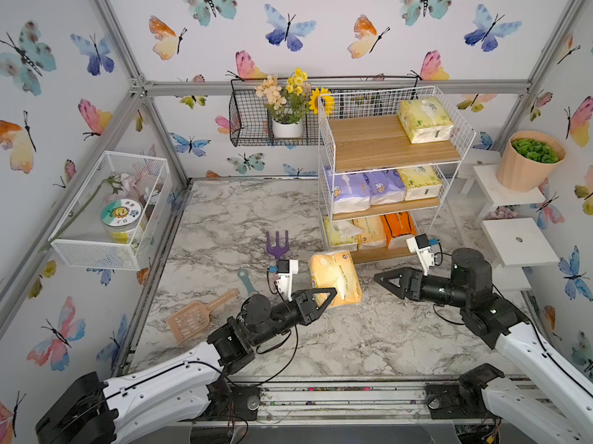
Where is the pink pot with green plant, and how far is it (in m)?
(528, 157), 0.793 m
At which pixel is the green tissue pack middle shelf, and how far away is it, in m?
(425, 182), 0.801 m
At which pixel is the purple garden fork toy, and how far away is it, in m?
(278, 251), 1.029 m
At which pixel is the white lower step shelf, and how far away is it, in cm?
(516, 242), 86.3 cm
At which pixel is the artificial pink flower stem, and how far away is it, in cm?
(122, 184), 76.5 cm
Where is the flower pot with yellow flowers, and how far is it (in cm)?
(285, 102), 86.7 cm
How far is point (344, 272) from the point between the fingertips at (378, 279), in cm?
8.4
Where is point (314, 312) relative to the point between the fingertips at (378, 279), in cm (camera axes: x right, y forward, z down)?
-14.8, -6.7, 5.6
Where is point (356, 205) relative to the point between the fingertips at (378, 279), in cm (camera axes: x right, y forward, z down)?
-4.5, 6.1, -17.1
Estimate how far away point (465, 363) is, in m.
0.810
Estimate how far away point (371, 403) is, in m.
0.764
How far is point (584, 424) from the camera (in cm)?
43.2
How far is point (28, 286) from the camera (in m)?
0.545
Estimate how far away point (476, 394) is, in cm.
65.1
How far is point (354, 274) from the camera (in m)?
0.715
